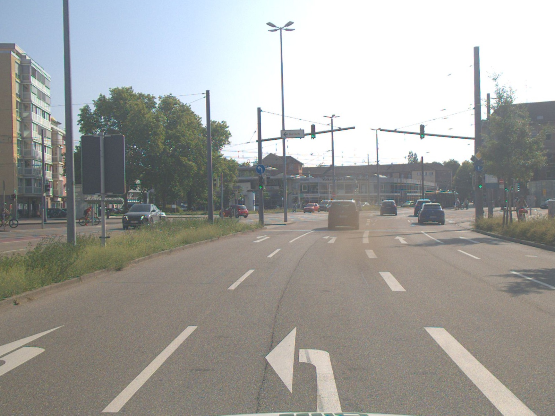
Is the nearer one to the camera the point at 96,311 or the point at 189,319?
the point at 189,319

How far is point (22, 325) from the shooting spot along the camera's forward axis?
24.3 feet

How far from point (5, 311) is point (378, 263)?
905 cm

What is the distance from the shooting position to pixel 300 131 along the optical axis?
116 ft

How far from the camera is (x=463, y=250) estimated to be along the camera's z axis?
18390 millimetres

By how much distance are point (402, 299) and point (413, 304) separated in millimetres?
555

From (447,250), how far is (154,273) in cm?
1012

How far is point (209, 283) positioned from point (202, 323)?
3.62 meters

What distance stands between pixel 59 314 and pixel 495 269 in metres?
9.64

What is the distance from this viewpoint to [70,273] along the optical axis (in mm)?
10564

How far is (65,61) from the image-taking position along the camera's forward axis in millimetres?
13636

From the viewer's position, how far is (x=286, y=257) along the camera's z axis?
16054 mm

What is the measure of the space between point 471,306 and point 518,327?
142cm

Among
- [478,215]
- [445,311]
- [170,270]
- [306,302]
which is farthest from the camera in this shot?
[478,215]

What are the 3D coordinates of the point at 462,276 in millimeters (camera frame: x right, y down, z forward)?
(3992, 1410, 11973)

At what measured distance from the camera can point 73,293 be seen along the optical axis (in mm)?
9905

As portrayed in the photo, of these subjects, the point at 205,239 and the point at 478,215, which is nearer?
the point at 205,239

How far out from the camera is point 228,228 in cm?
2457

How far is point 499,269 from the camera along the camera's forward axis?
13.0 m

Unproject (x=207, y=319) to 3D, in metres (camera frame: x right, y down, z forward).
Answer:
(-0.95, 1.44, 7.65)

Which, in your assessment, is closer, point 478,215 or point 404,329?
point 404,329

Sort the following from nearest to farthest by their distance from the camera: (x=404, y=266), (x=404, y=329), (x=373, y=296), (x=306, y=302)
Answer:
(x=404, y=329) < (x=306, y=302) < (x=373, y=296) < (x=404, y=266)

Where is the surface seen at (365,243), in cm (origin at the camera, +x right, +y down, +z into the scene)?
(338, 130, 2141)
